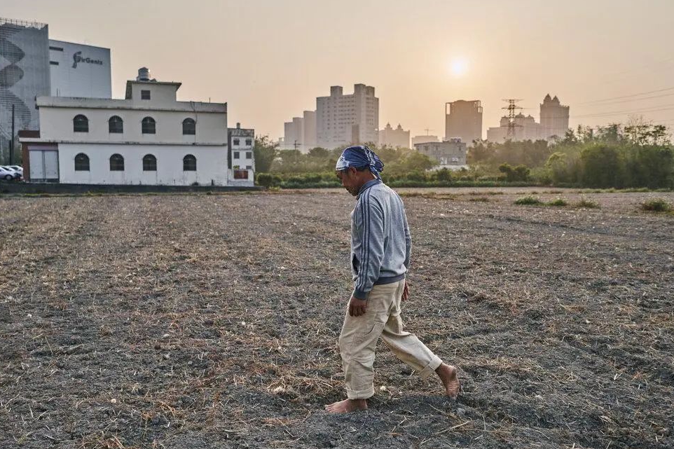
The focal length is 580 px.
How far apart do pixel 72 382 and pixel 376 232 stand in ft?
8.32

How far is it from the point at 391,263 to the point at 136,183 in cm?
4536

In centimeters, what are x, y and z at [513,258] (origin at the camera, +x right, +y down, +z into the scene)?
(293, 57, 961)

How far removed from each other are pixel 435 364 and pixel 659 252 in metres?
7.89

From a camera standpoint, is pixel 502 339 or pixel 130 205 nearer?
pixel 502 339

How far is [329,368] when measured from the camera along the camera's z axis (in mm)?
4568

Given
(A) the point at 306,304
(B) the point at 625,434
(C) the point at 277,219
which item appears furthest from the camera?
(C) the point at 277,219

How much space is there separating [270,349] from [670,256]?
7599mm

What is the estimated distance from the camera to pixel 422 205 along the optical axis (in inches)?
966

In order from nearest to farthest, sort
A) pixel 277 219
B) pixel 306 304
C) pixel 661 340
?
pixel 661 340, pixel 306 304, pixel 277 219

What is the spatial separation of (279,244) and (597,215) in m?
11.3

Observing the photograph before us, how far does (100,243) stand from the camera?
11.7 metres

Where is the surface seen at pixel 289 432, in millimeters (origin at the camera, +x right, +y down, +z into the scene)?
(-289, 1252, 3464)

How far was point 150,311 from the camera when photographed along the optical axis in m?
6.27

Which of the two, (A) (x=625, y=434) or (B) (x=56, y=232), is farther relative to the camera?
(B) (x=56, y=232)

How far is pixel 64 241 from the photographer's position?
1196cm

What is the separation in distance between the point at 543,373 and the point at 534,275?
400 cm

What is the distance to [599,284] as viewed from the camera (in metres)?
7.43

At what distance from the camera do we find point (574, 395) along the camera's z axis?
156 inches

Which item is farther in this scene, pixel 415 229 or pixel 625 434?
pixel 415 229

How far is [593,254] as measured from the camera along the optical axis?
387 inches

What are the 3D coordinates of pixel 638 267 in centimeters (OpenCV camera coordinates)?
(445, 64, 852)

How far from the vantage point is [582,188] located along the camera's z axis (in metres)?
48.9
